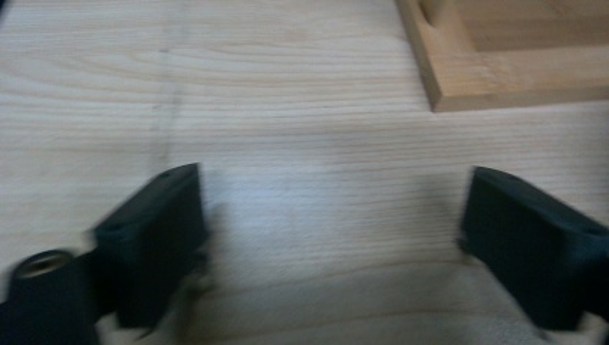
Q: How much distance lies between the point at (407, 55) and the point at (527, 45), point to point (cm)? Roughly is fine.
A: about 5 centimeters
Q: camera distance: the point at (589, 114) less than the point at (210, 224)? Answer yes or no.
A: no
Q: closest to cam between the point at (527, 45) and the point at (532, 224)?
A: the point at (532, 224)
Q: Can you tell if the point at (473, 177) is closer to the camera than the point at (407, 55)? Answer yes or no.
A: yes
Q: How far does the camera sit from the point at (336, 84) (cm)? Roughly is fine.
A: about 13 centimeters
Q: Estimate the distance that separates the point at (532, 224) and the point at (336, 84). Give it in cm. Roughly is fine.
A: about 9 centimeters
